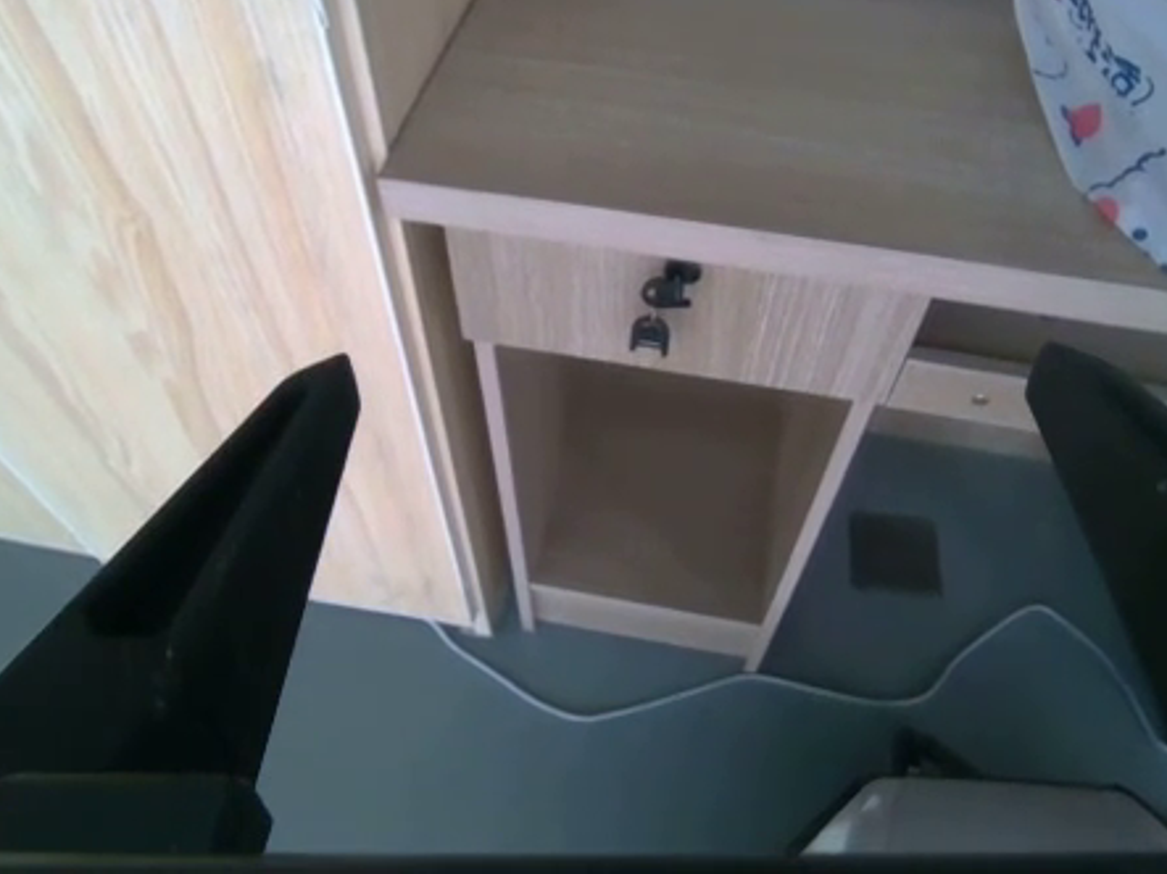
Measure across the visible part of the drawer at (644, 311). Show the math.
Actual span ≈ 27.6 cm
Edges: (456, 284), (888, 348)
Span in pixels = √((888 - 456)² + (348 - 284)²) = 437 px
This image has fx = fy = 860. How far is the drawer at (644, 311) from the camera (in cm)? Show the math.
Depth = focal length · actual span / span in pixels = 860 · 27.6 / 437 = 54.3 cm
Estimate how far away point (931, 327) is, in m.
0.534
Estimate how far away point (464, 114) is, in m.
0.518
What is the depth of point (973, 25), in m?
0.595
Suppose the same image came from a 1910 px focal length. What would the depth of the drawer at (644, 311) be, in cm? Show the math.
Depth = focal length · actual span / span in pixels = 1910 · 27.6 / 437 = 120.6 cm
